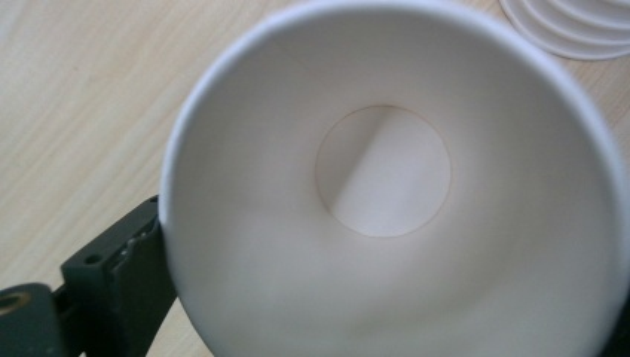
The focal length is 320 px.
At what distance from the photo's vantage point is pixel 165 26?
0.184 metres

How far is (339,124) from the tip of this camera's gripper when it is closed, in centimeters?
4.1

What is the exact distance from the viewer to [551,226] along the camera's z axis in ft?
0.220

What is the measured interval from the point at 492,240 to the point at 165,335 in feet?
0.529

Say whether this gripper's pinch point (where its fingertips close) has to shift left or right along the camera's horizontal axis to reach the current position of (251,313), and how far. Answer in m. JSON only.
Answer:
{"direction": "left", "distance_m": 0.027}

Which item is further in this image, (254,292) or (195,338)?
(195,338)

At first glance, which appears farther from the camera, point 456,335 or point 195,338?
point 195,338

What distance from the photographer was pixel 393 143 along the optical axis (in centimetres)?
13.3

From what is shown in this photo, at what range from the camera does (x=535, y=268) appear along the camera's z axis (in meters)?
0.071

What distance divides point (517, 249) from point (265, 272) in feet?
0.221

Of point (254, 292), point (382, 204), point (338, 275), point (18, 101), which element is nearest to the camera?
point (254, 292)

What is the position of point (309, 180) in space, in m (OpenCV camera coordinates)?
(-0.002, 0.001, 0.138)

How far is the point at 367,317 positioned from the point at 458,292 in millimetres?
27

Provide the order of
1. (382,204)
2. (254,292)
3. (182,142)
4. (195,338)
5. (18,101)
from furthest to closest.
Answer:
(18,101) → (195,338) → (382,204) → (254,292) → (182,142)

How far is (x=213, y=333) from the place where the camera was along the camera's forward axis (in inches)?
2.96

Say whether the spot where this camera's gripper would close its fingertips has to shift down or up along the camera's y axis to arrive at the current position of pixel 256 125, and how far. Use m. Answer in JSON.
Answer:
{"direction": "up", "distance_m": 0.020}

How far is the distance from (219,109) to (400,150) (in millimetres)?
84

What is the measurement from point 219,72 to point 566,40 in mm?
156

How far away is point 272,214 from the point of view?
0.107 metres

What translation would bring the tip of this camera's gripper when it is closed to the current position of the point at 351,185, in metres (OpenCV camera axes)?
(0.006, -0.003, 0.032)

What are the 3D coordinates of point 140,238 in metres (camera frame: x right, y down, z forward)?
(-0.036, 0.013, 0.067)

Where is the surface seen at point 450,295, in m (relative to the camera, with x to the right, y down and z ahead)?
(0.038, 0.032, 0.087)

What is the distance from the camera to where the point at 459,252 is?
0.094m

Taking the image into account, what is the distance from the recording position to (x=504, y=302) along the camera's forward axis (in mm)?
75

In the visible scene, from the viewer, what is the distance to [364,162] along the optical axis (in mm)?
142

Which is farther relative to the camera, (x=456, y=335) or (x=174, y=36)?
(x=174, y=36)
